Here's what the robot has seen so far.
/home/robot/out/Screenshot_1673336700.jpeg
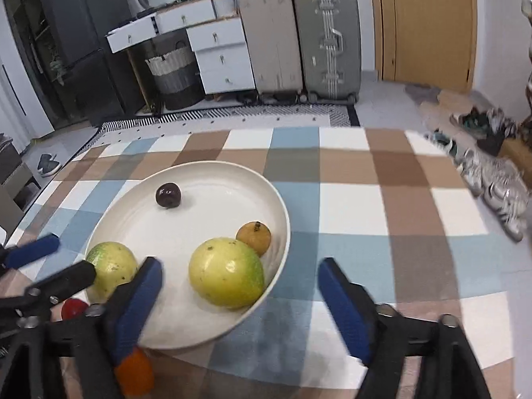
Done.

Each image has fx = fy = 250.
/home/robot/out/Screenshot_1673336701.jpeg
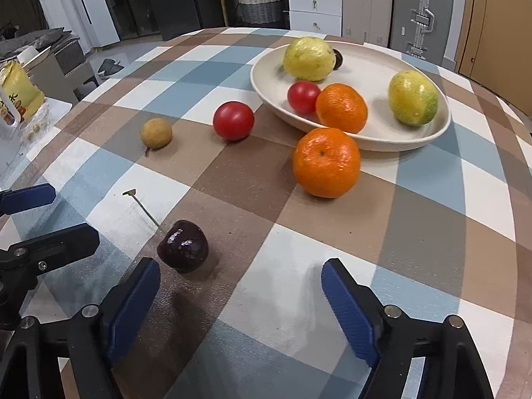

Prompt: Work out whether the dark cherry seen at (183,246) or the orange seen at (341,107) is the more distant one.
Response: the orange

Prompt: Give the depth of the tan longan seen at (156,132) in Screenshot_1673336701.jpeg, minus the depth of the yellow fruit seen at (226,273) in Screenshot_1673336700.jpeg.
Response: 3.9 centimetres

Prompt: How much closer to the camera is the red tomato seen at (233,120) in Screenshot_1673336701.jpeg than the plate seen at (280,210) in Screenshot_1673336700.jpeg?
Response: 2.8 centimetres

